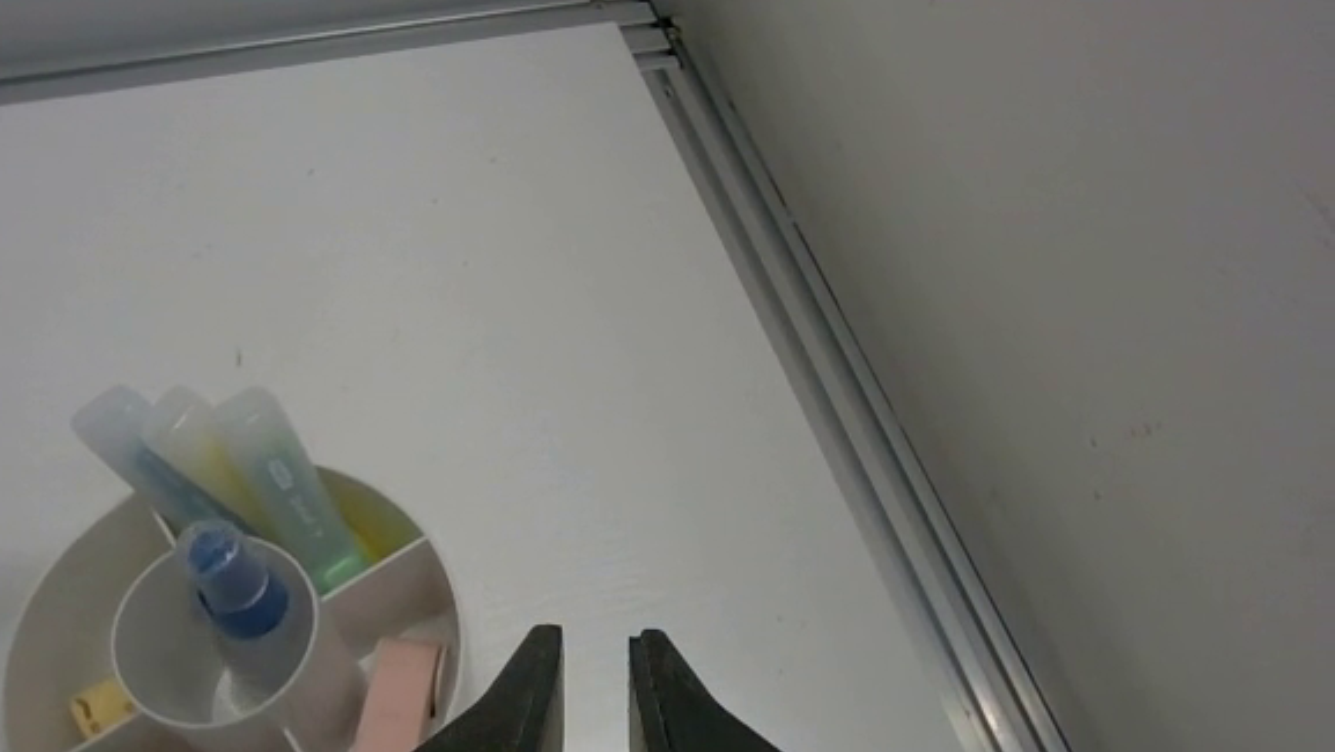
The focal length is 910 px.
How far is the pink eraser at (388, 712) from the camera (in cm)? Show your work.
True size ~ 2.2 cm
Edges: (365, 707), (426, 721)
Apparent size = sqrt((426 - 365)**2 + (721 - 707)**2) = 63 px
Depth = focal length * true size / apparent size = 910 * 2.2 / 63 = 31.8 cm
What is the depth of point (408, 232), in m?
0.503
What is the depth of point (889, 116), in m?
0.457
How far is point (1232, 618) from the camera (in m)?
0.337
